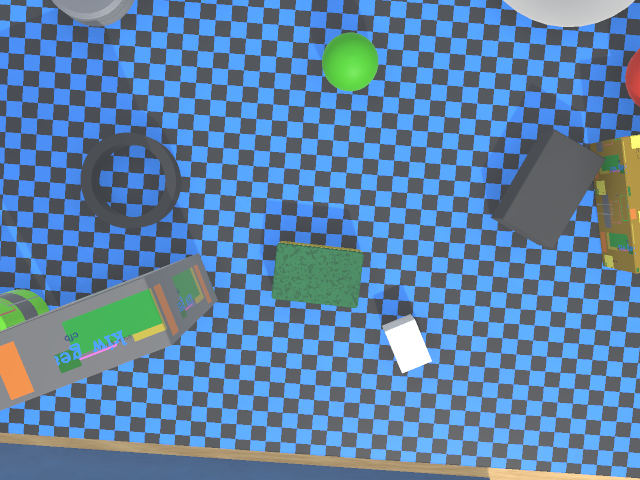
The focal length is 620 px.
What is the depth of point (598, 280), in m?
0.662
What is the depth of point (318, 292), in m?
0.624
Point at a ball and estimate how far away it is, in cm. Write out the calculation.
Pixel: (350, 61)
Endpoints: (350, 33), (350, 90)
Apparent size = 90 - 33 = 57 px
Real size ≈ 5.4 cm
Distance from the camera = focal length · real size / apparent size = 620 · 5.4 / 57 = 58.7 cm
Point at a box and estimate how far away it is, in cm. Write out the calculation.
Pixel: (548, 188)
Endpoints: (521, 234), (575, 141)
Apparent size = √((575 - 521)² + (234 - 141)²) = 108 px
Real size ≈ 10.6 cm
Distance from the camera = focal length · real size / apparent size = 620 · 10.6 / 108 = 60.9 cm
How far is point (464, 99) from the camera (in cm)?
65.0
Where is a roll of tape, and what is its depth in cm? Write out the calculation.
Pixel: (96, 166)
Endpoints: (81, 175), (180, 186)
Apparent size = √((180 - 81)² + (186 - 175)²) = 100 px
Real size ≈ 10.1 cm
Distance from the camera = focal length · real size / apparent size = 620 · 10.1 / 100 = 62.6 cm
